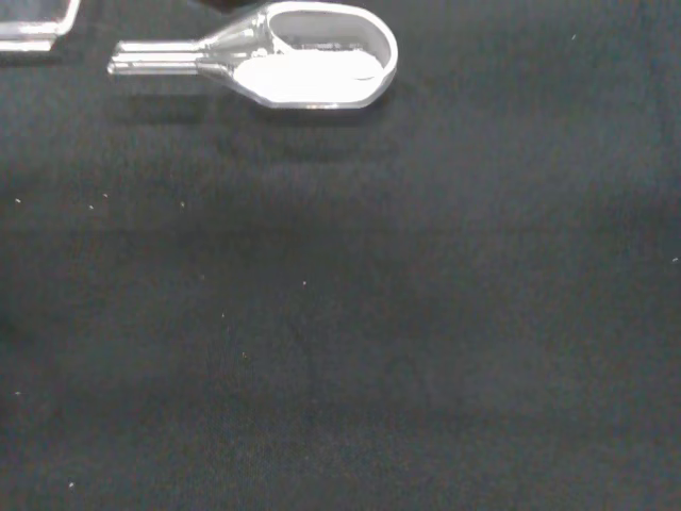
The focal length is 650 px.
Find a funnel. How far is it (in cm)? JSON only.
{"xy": [289, 53], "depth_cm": 23.1}
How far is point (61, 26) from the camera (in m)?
0.265
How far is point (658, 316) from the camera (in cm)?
19.9
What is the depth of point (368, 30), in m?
0.229
